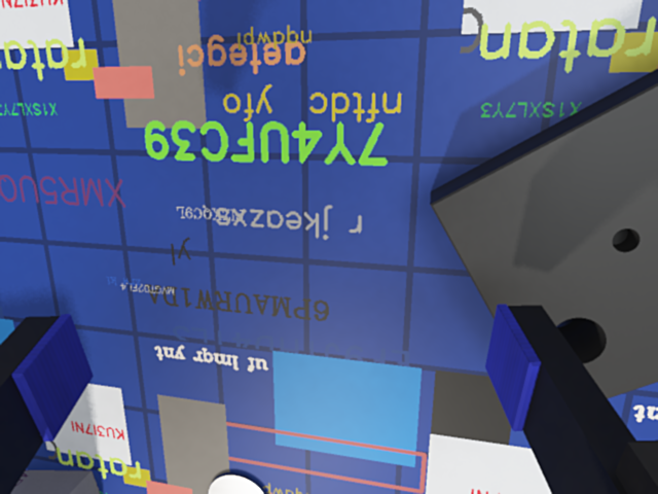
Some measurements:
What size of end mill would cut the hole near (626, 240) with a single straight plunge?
approximately 0.6 cm
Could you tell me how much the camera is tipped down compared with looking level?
approximately 70 deg
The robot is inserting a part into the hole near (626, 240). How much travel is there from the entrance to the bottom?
approximately 0.7 cm
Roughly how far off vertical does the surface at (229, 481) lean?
approximately 88 deg
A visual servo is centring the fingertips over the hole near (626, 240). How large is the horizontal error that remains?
approximately 7.5 cm
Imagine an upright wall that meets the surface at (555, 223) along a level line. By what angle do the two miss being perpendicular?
approximately 0 deg
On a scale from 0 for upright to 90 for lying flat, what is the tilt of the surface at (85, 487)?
approximately 0 deg
